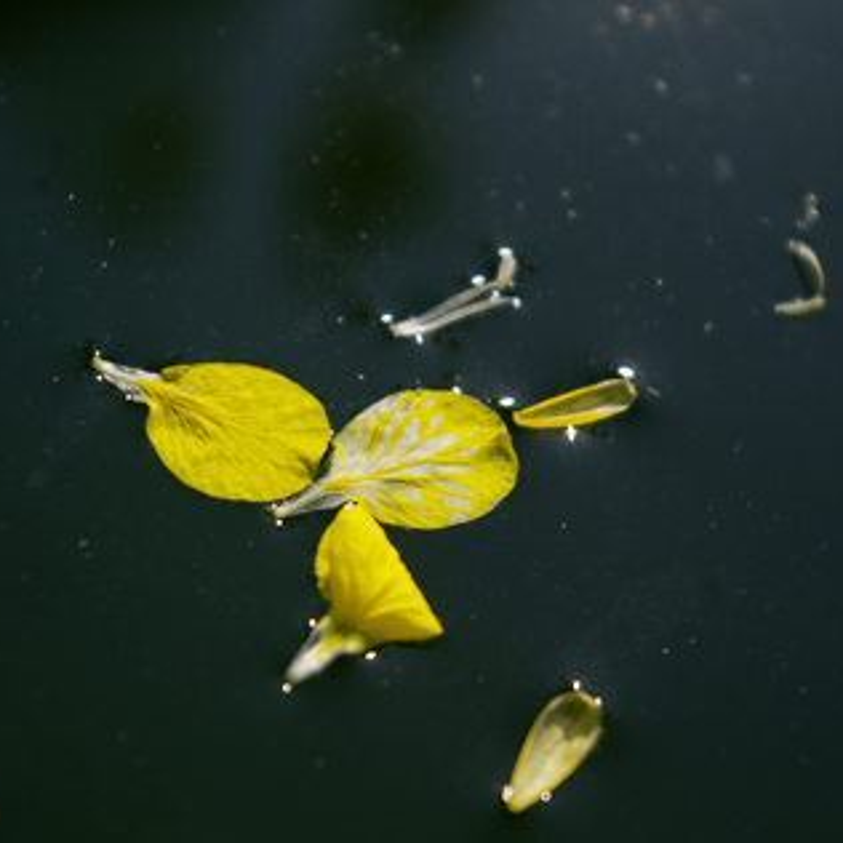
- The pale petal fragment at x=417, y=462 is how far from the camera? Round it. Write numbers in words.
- six centimetres
